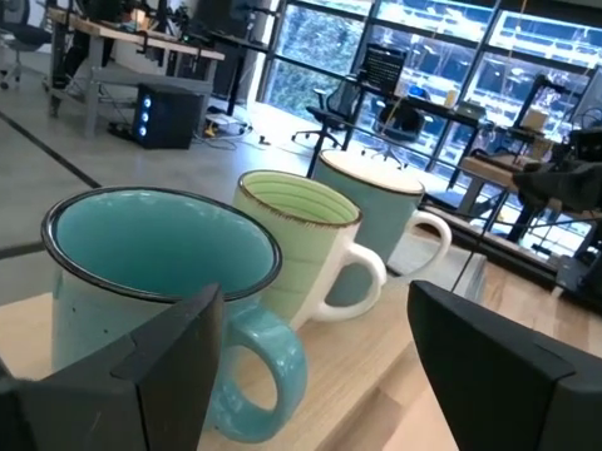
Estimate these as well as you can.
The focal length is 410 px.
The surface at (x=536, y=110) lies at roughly 3.5 metres from the camera.
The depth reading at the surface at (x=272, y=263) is 0.2 metres.
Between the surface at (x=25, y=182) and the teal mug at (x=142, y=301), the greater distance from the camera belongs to the surface at (x=25, y=182).
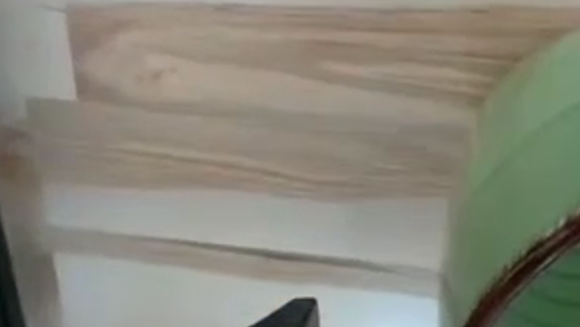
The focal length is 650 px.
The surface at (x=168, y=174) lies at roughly 0.2 metres from the camera.
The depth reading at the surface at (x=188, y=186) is 0.2 metres.
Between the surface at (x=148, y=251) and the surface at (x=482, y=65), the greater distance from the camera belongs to the surface at (x=148, y=251).
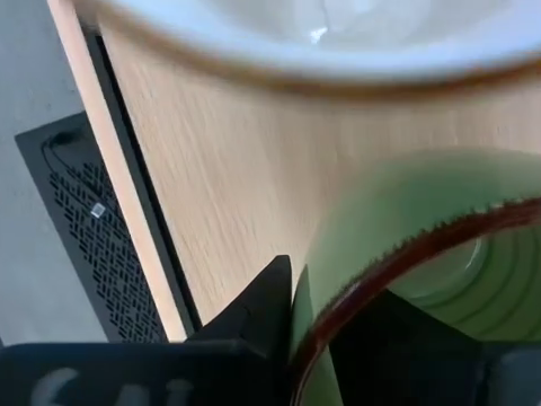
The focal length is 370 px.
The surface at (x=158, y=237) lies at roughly 0.2 metres from the camera.
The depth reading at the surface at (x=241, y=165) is 0.2 metres.
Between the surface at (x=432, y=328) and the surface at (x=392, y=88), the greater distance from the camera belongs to the surface at (x=392, y=88).
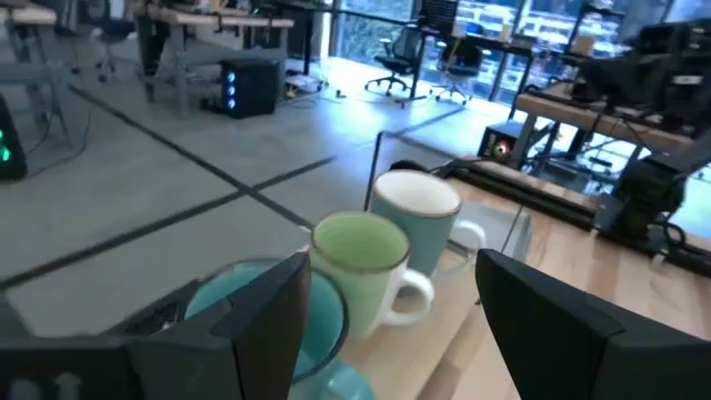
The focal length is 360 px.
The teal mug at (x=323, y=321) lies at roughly 0.3 metres from the camera.
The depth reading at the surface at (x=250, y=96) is 3.4 metres.
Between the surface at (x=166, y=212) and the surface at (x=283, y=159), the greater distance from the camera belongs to the surface at (x=283, y=159).
